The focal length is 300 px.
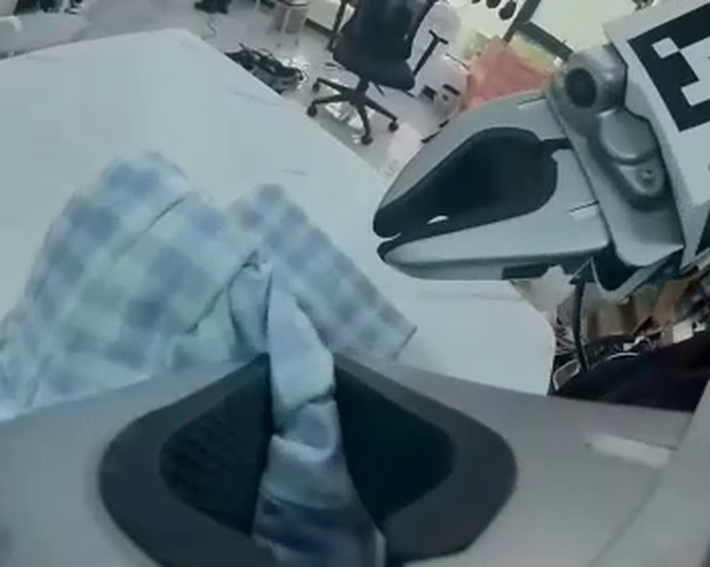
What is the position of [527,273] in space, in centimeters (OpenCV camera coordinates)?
(8.2, -0.2, 14.1)

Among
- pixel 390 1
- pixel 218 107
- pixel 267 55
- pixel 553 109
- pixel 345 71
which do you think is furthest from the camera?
pixel 345 71

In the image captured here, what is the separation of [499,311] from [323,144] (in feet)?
0.842

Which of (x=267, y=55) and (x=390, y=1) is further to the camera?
(x=267, y=55)

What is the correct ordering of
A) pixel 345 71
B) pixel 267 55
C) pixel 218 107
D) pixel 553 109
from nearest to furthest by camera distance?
pixel 553 109 < pixel 218 107 < pixel 267 55 < pixel 345 71

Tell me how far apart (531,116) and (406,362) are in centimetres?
17.9

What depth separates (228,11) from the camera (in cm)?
214.3

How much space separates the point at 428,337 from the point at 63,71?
0.492 m

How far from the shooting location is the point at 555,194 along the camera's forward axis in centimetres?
12.2

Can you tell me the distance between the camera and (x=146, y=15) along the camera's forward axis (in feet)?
5.201

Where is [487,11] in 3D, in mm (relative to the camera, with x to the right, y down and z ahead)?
(1411, -2444, 2114)

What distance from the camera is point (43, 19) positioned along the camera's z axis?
544mm

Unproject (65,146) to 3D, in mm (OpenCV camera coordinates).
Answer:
(-253, -108, 174)

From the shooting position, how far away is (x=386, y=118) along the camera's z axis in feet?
6.714

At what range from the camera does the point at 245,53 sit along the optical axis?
148.6 cm

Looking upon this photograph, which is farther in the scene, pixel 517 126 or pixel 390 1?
pixel 390 1

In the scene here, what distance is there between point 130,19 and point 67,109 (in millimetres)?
2836

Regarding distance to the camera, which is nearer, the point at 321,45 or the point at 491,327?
the point at 491,327

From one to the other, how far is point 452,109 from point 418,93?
1.230 ft

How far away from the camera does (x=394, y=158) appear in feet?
5.896

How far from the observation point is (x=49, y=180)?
15.7 centimetres

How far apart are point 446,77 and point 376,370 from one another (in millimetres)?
3178

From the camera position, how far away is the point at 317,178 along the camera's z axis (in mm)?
283
